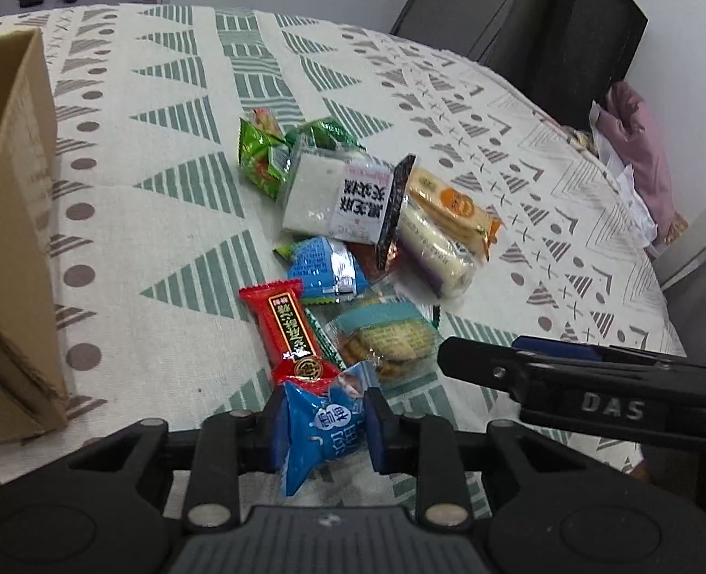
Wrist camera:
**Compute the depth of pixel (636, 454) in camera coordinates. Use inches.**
10.7 inches

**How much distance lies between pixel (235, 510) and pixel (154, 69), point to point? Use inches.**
15.3 inches

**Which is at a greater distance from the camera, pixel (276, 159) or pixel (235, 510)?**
pixel (276, 159)

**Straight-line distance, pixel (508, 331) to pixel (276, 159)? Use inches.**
8.1 inches

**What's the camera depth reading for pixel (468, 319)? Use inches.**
11.0 inches

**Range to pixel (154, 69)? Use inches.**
12.2 inches

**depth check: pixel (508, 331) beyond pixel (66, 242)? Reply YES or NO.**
YES

